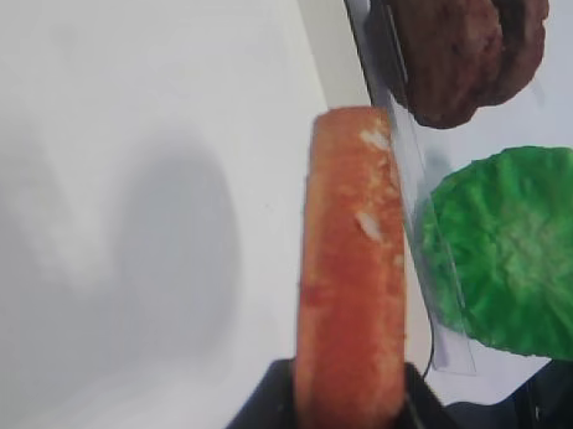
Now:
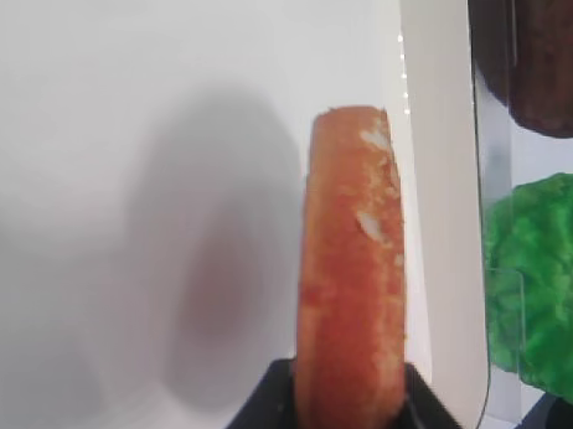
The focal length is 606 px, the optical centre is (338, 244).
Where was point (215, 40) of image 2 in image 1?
[158, 84]
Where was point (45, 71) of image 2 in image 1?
[44, 109]
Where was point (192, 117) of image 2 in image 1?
[146, 133]
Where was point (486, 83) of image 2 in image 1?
[395, 98]
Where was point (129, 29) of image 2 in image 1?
[97, 81]
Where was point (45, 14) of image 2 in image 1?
[42, 77]
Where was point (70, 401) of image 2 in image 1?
[72, 315]
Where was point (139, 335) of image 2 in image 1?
[119, 277]
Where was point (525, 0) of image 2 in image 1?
[402, 31]
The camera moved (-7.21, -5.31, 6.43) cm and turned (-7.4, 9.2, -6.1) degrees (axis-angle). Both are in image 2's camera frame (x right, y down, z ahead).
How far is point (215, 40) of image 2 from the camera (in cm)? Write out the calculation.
In image 1: (158, 84)
Lens distortion: small
With the camera's turn undone = (158, 84) rotated by (7.4, -9.2, 6.1) degrees = (59, -43)
Disparity in x = 59 - 215 = -156 px
Pixels from centre = 59 - 338 = -279 px
Depth = (focal length × move right - pixels from centre × move ahead) / disparity = (606 × (-7.21) - (-279) × 6.43) / (-156) = (-4369.26 - (-1793.97)) / (-156) = -2575.29 / (-156) = 16.5 cm
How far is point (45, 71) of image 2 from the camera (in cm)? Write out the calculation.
In image 1: (44, 109)
Lens distortion: small
With the camera's turn undone = (44, 109) rotated by (7.4, -9.2, 6.1) degrees = (-81, -36)
Disparity in x = -81 - 45 = -126 px
Pixels from centre = -81 - 338 = -419 px
Depth = (focal length × move right - pixels from centre × move ahead) / disparity = (606 × (-7.21) - (-419) × 6.43) / (-126) = (-4369.26 - (-2694.17)) / (-126) = -1675.09 / (-126) = 13.3 cm
